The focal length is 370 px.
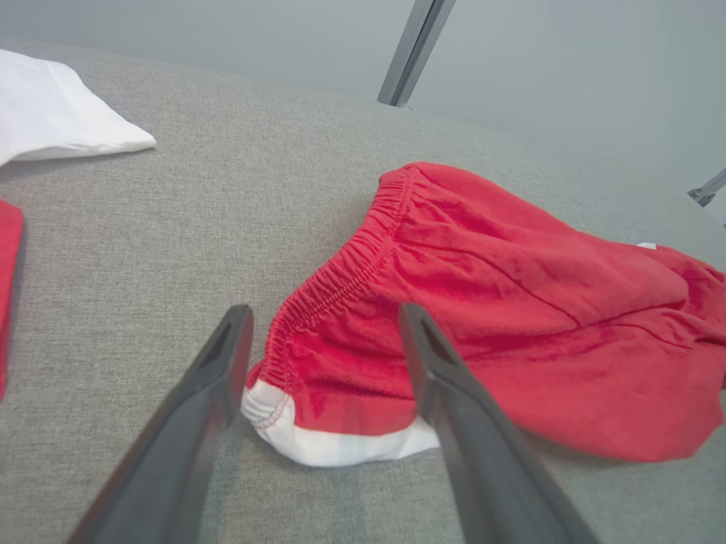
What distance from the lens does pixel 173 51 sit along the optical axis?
529 millimetres

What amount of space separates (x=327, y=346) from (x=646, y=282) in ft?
0.601

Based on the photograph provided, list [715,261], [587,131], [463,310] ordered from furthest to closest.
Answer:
[587,131]
[715,261]
[463,310]

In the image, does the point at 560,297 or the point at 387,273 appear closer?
the point at 387,273

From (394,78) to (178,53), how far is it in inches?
14.08

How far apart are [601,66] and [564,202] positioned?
0.561 metres

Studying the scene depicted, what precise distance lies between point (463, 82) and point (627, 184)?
0.354 meters

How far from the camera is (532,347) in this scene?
18.5 centimetres

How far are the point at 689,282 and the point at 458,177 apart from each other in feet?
0.637

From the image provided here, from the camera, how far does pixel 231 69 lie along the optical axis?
57.3 cm

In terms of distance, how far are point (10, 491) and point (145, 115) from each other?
22.3 cm

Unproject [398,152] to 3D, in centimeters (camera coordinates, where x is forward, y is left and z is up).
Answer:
(31.8, -3.0, 10.1)

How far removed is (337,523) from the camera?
0.144 metres

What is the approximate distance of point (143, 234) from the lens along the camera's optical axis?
179 mm

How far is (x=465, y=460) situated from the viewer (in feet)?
0.218

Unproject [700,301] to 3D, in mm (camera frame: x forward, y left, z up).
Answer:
(268, -233, -20)

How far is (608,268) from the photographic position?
19.7 centimetres

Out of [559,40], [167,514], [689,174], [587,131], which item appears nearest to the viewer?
[167,514]

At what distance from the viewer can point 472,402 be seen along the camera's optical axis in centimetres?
7.3

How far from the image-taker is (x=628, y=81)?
0.775 meters

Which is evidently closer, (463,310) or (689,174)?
(463,310)

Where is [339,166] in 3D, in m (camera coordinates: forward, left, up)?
(0.273, 0.017, 0.077)

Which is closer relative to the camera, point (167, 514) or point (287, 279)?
point (167, 514)
